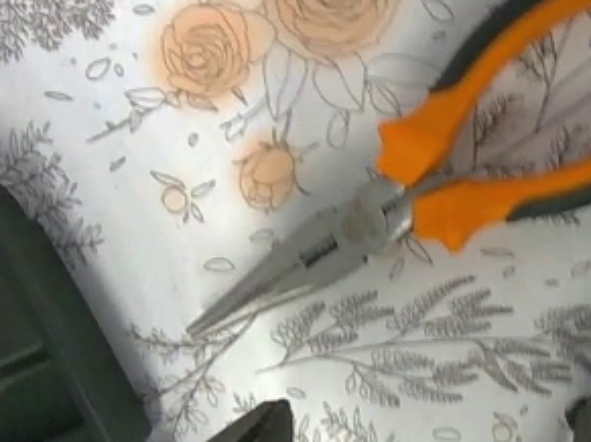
Report the depth value at the point at column 447, row 274. I need it in inches. 8.9 inches
How far off is the point at column 234, row 112 from the point at column 529, row 187? I need it in inches. 3.5 inches
In this image, is the point at column 462, row 171 over 4 inches away from the camera? Yes or no? Yes
From the camera's point of view, is the point at column 529, row 187 more than 10 inches away? Yes or no? No
Where along the depth axis is the point at column 399, row 363, counting from the camera? I need it in inches. 9.1 inches
Depth estimate for the point at column 512, row 394, please. I need it in inches. 8.8 inches
